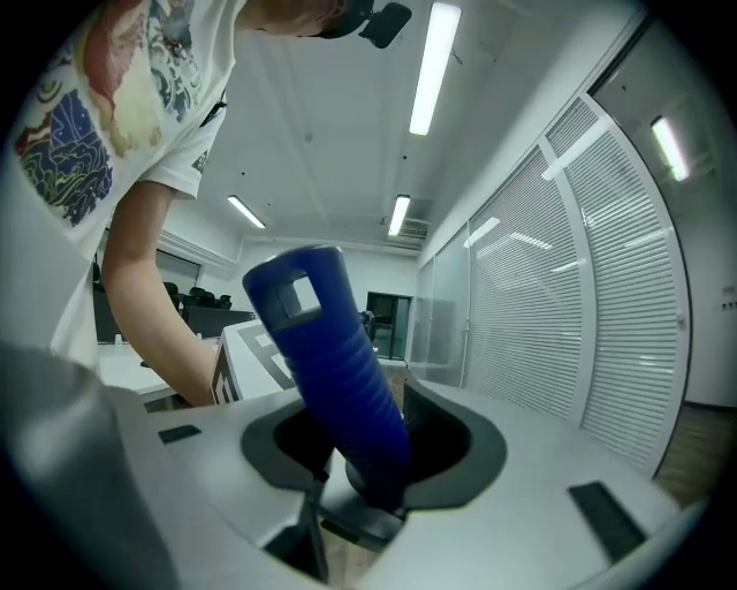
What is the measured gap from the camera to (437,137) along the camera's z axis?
201.6 cm

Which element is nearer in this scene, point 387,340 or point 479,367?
point 479,367

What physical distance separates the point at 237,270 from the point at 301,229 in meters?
2.201

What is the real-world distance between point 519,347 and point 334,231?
4.811 metres

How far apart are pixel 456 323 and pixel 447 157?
2730 mm

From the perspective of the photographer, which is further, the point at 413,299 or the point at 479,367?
the point at 413,299

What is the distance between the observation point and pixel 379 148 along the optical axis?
235.5 cm

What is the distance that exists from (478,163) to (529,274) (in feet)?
6.439

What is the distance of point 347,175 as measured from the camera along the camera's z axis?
304.8 centimetres

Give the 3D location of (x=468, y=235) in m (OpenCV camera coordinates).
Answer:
(1.347, -0.843, 2.214)

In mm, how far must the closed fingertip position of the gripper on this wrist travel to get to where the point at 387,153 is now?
3407

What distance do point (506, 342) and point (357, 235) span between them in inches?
171.40

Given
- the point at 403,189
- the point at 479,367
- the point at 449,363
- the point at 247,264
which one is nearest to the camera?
the point at 479,367

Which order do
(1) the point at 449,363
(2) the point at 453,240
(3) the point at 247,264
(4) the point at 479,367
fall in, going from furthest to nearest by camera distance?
(3) the point at 247,264, (2) the point at 453,240, (1) the point at 449,363, (4) the point at 479,367

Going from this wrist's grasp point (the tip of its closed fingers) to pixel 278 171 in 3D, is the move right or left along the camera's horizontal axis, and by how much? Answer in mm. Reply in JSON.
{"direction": "left", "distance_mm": 1950}

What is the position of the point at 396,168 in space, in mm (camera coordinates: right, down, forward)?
(435, -2340, 2786)

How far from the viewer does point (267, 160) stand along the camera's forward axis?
254.8cm

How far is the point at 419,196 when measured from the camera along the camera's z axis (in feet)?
11.487

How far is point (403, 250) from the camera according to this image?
4679 millimetres

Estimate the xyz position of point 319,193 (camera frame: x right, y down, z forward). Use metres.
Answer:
(-1.244, -2.366, 3.590)

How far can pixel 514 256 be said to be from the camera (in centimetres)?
124.9

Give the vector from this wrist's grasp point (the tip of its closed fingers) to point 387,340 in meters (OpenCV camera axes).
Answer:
(0.411, 1.234, 4.678)

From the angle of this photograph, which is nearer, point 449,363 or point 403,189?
point 449,363

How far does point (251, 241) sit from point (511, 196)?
19.169 feet

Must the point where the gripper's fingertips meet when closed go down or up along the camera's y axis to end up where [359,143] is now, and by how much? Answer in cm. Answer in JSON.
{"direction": "up", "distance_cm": 251.3}

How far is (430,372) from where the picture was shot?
2.738 metres

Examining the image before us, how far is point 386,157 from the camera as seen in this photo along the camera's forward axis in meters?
2.541
